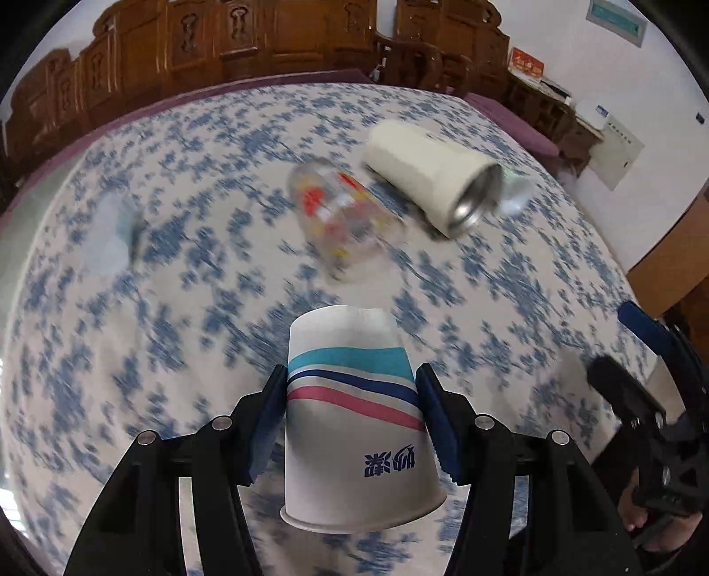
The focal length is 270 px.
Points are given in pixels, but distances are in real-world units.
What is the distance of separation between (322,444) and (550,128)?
153.4cm

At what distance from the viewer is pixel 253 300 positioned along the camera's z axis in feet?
0.663

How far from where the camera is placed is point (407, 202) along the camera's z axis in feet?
0.924

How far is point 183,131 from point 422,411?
0.523 metres

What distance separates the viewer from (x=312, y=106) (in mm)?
401

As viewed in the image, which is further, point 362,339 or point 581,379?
point 581,379

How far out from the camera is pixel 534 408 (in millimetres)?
184

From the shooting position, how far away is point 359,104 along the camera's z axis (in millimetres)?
427

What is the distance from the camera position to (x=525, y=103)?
927 millimetres

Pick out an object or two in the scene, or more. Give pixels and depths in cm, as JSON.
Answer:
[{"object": "white paper cup", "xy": [355, 439], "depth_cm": 8.4}, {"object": "flowered tablecloth", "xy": [177, 337], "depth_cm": 17.7}]

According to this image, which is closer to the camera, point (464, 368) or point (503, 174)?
point (464, 368)

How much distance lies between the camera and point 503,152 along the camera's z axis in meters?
0.418

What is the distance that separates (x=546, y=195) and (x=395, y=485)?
19.70 inches

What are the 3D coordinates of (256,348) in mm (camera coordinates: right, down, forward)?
(-69, 34, 184)

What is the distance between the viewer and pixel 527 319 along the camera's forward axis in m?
0.227

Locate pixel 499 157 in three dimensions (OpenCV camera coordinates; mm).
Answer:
(267, -264, 398)

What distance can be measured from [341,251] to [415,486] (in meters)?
0.190

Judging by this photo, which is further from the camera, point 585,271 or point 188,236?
point 585,271
